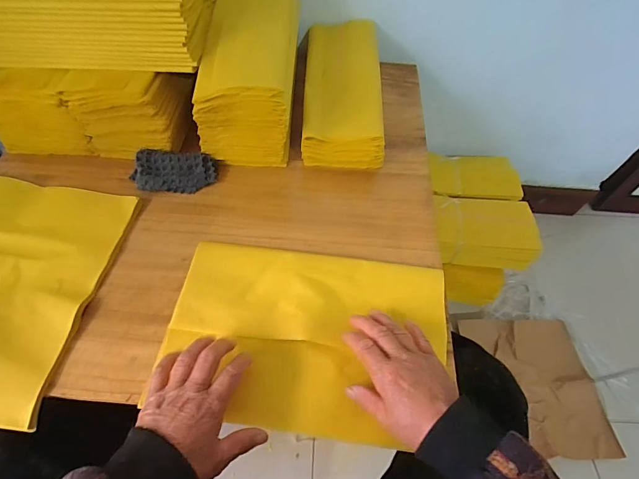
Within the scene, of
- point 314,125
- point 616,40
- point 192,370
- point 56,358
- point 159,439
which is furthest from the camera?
point 616,40

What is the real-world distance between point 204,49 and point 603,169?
39.91 inches

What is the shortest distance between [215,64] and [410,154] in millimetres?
311

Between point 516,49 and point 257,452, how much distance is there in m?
1.234

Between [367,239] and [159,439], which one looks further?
[367,239]

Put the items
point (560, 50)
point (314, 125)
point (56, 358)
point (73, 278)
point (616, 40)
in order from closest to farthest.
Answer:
point (56, 358), point (73, 278), point (314, 125), point (616, 40), point (560, 50)

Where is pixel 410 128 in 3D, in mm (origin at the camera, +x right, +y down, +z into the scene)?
(155, -188, 612)

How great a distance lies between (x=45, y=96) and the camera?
475 mm

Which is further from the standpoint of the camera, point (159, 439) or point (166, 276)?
point (166, 276)

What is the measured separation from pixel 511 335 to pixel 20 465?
91.9 centimetres

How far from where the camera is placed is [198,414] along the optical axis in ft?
1.043

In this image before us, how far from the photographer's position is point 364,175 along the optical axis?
1.800 feet

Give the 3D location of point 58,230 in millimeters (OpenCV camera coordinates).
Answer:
(-342, -12, 473)

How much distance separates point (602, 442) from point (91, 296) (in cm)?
99.0

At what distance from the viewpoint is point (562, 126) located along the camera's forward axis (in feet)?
3.299

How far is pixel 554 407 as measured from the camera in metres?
0.791

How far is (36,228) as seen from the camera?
0.469 meters

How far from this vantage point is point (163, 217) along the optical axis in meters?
0.508

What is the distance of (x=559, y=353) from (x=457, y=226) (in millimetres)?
441

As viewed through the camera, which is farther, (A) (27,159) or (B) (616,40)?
(B) (616,40)

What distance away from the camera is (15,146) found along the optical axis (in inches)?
21.46

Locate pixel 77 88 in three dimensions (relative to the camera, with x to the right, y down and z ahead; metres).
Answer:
(-0.320, -0.200, 0.476)

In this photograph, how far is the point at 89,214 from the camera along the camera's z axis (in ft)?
1.600
